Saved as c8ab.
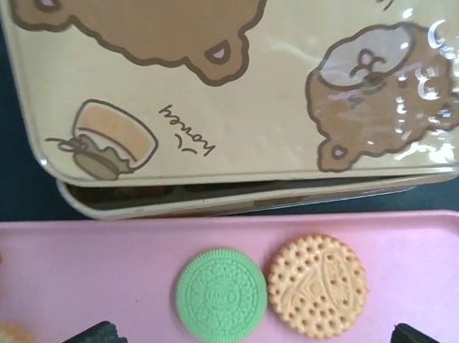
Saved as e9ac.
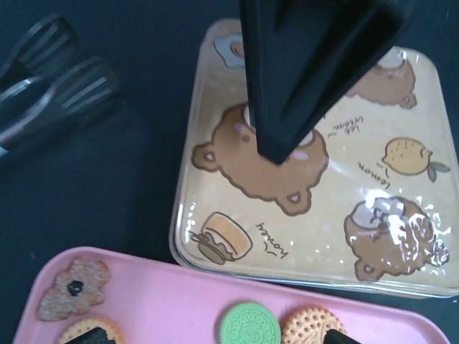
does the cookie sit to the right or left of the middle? Left.
